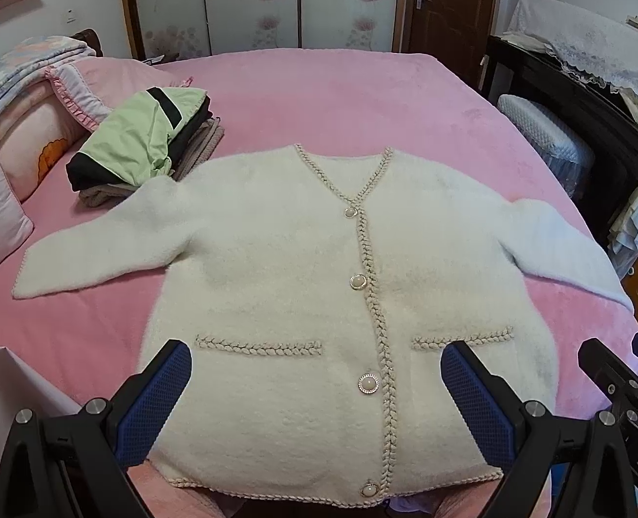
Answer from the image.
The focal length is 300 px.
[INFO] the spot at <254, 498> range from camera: 0.27 metres.
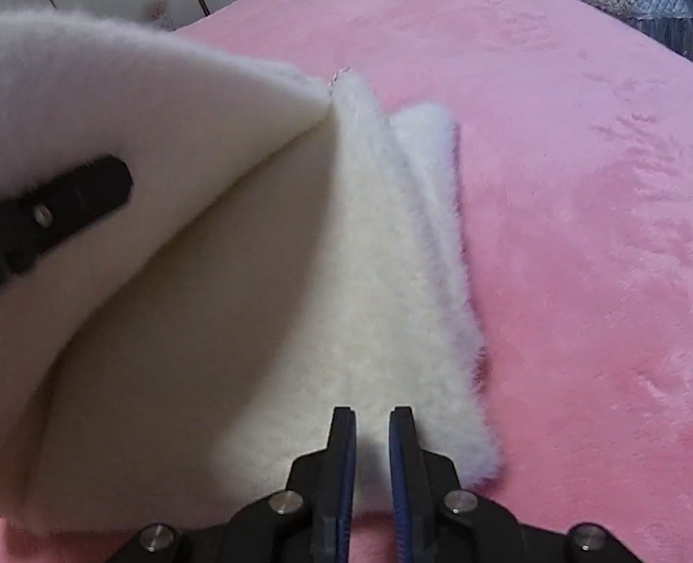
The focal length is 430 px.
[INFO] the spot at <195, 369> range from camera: 0.16 metres.
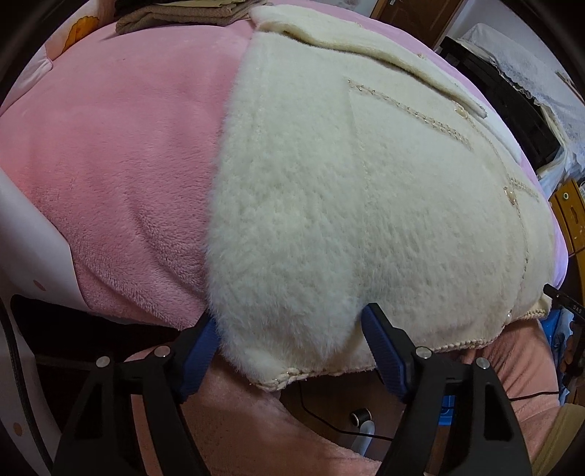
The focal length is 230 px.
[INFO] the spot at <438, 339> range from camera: 0.11 metres.
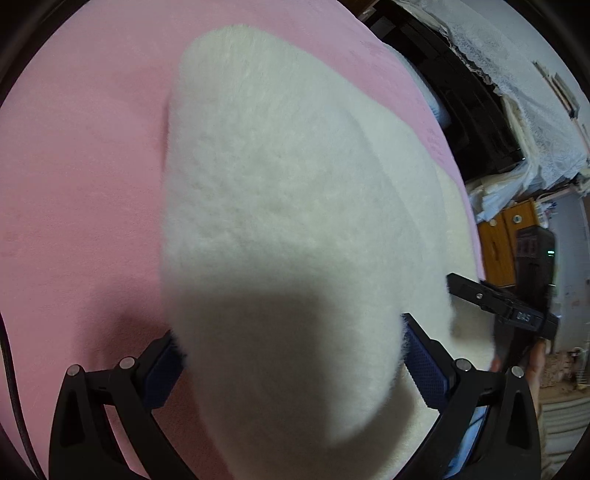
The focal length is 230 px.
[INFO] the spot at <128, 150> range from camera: 0.12 metres.
